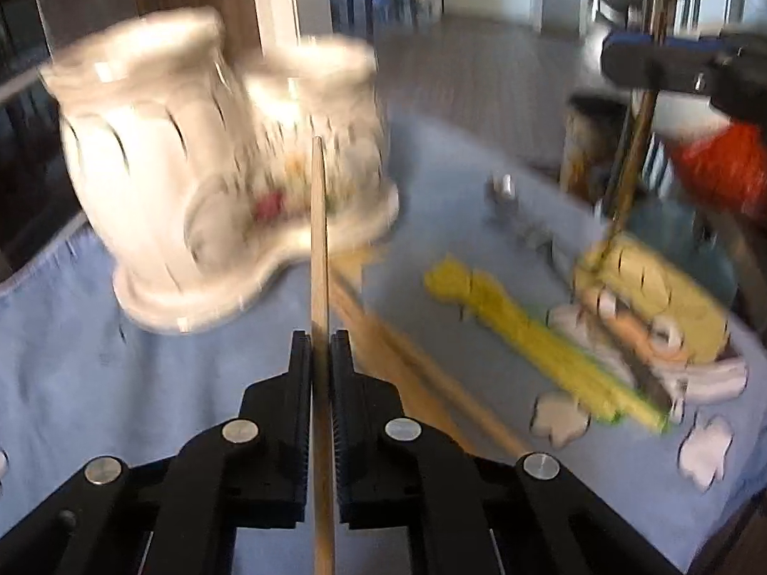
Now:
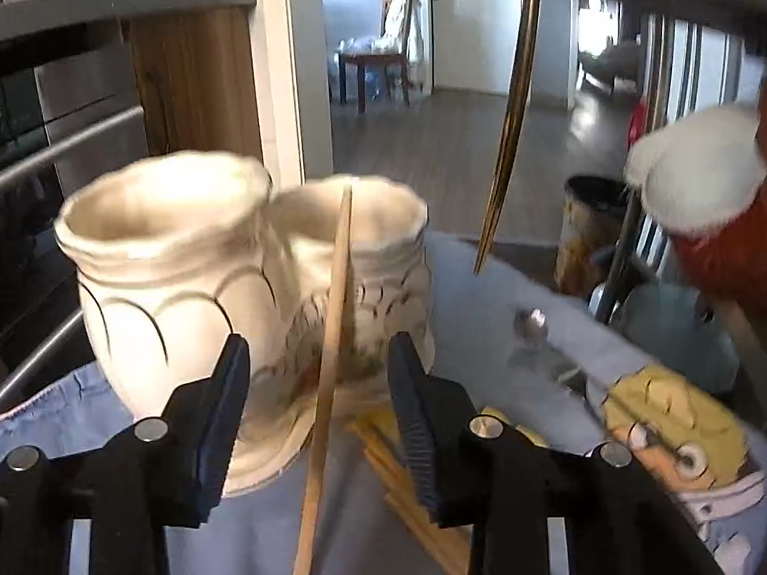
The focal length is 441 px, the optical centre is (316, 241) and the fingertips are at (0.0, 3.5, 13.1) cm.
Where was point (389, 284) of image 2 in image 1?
[335, 119]
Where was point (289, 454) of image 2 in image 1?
[250, 292]
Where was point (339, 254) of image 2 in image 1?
[289, 91]
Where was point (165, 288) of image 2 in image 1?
[127, 106]
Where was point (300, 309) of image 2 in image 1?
[252, 138]
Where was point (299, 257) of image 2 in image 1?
[251, 92]
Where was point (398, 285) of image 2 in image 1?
[345, 123]
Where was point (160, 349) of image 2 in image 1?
[122, 160]
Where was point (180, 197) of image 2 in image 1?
[149, 44]
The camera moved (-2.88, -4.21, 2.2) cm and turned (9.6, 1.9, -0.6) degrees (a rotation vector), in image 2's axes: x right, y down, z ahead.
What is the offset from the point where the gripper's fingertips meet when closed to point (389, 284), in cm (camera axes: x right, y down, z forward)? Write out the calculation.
In image 1: (335, 119)
Lens distortion: small
With the camera's turn undone = (335, 119) rotated by (-9.6, -1.9, 0.6) degrees = (321, 196)
Parallax in y = 196 − 284 = -88 px
Pixels from centre = 196 − 241 = -45 px
Depth = (focal length × move down − pixels from centre × move ahead) ÷ parallax = (441 × (-4.21) − (-45) × 2.2) ÷ (-88) = (-1856.61 − (-99)) ÷ (-88) = -1757.61 ÷ (-88) = 20.0 cm
Right of the camera = (x − centre x) × depth ÷ focal length = (389 − 316) × 20.0 ÷ 441 = 3.3 cm
Down from the camera = (y − centre y) × depth ÷ focal length = (284 − 241) × 20.0 ÷ 441 = 2.0 cm
Offset = (right, down, depth) − fingertips = (3.3, 2.0, 20.0) − (0.0, 3.5, 13.1) = (3.3, -1.5, 6.9) cm
If I closed now, would that point be between the fingertips? no
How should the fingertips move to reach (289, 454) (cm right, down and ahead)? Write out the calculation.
In image 1: (250, 292)
Lens distortion: too large to triangulate
Estimated depth ≈ 19.9 cm
Right of the camera ≈ -1.3 cm
Down from the camera ≈ 10.5 cm
Offset = (right, down, depth) − fingertips = (-1.3, 10.5, 19.9) − (0.0, 3.5, 13.1) = (-1.3, 7.0, 6.8) cm
If I closed now, would that point be between the fingertips? no
